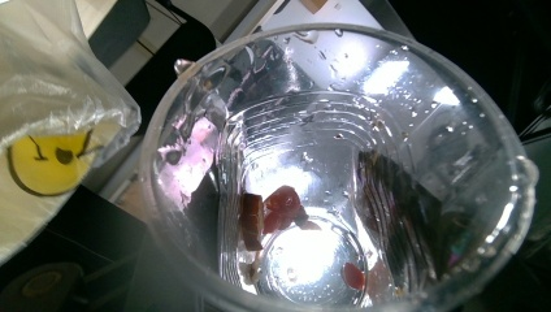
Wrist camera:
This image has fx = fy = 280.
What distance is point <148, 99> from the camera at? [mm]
From where the picture was taken, point <148, 99> is about 954 mm away.
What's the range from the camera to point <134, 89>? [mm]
Point <134, 89> is at a depth of 963 mm.
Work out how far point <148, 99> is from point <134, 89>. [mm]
The vector from point <148, 99> to point <134, 89> has a length of 66 mm.
